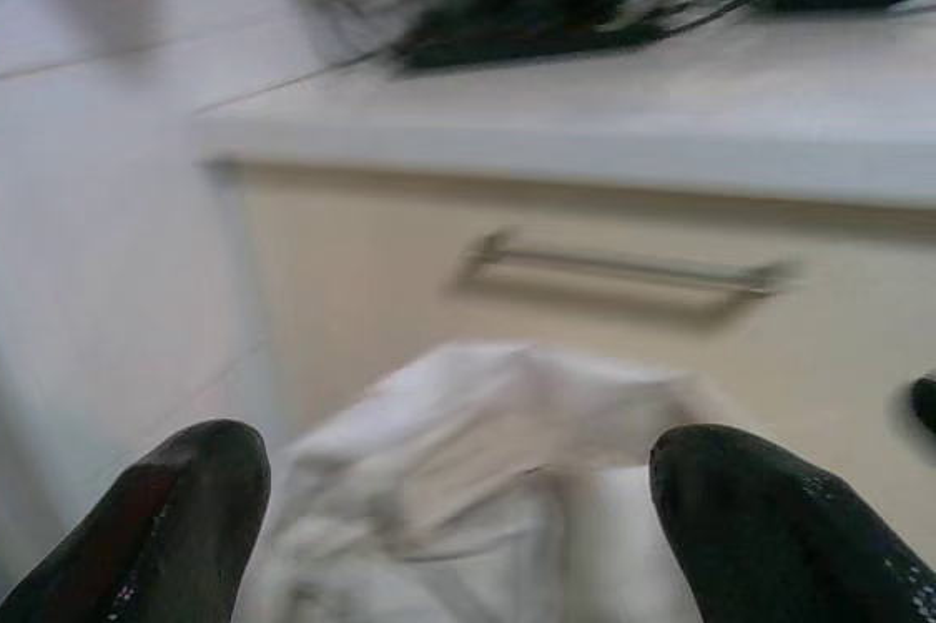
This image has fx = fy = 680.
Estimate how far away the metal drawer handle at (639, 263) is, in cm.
40.7
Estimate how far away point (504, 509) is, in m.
0.371
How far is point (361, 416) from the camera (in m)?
0.414
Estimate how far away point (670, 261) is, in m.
0.398
